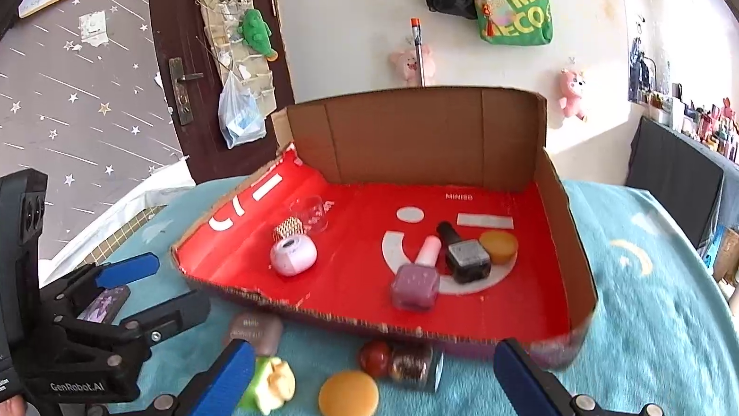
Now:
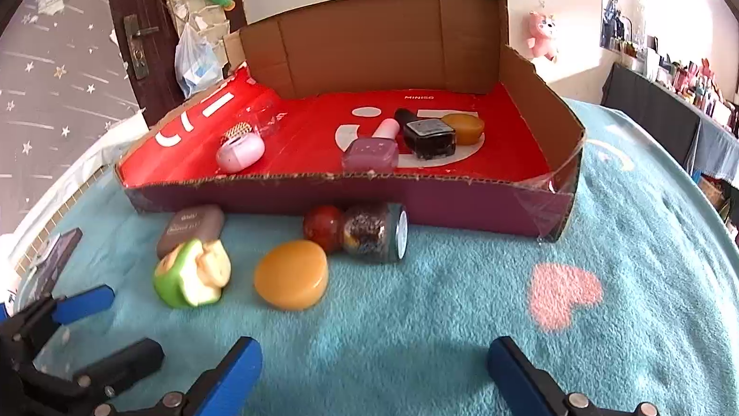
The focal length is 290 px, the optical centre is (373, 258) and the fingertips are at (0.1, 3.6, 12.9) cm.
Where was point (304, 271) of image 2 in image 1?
[360, 402]
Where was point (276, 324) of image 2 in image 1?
out of view
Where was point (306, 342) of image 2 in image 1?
out of view
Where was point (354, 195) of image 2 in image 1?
[403, 340]
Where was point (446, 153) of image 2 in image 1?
[481, 277]
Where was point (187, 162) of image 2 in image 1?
[240, 251]
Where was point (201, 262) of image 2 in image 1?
[273, 382]
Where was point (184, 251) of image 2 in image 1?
[258, 372]
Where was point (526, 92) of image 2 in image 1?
[559, 220]
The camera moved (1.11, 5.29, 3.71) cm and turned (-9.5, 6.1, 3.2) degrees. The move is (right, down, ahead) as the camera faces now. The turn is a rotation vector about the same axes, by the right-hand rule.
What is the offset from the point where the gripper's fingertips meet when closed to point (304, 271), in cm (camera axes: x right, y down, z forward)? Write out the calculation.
In image 1: (360, 402)
Lens distortion: too large to triangulate
Estimated depth ≈ 13.0 cm
Right of the camera = (x - centre x) * depth / focal length = (304 - 373) * 13.0 / 290 = -3.1 cm
Down from the camera = (y - centre y) * depth / focal length = (271 - 258) * 13.0 / 290 = 0.6 cm
Offset = (right, down, depth) - fingertips = (-3.1, 0.6, 13.0) - (0.1, 3.6, 12.9) = (-3.2, -3.0, 0.1) cm
Between the fingers? no
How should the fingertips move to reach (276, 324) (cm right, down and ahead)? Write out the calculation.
In image 1: out of view, so can't triangulate
Estimated depth ≈ 13.4 cm
Right of the camera ≈ -4.8 cm
Down from the camera ≈ 3.2 cm
Offset = (right, down, depth) - fingertips = (-4.8, 3.2, 13.4) - (0.1, 3.6, 12.9) = (-4.9, -0.4, 0.5) cm
Between the fingers? maybe
